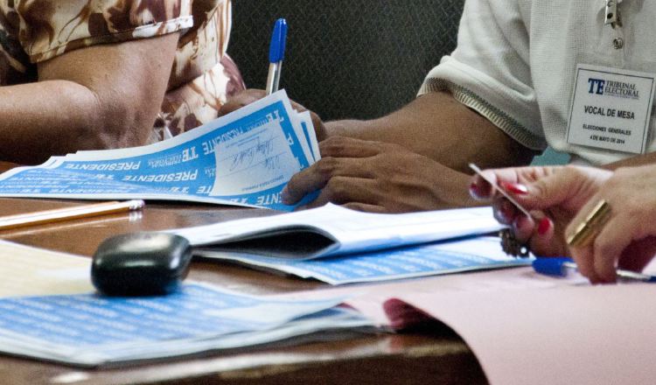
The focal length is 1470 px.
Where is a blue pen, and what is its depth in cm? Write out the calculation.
Location: (276, 55)
Opposite edges: (270, 94), (281, 18)
Apparent size = sqrt((281 - 270)**2 + (94 - 18)**2) = 77 px
Physical size ~ 9.8 cm
Distance = focal length * physical size / apparent size = 1470 * 9.8 / 77 = 187.1 cm
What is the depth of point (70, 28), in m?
2.20
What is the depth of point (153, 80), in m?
2.24
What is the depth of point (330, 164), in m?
1.59
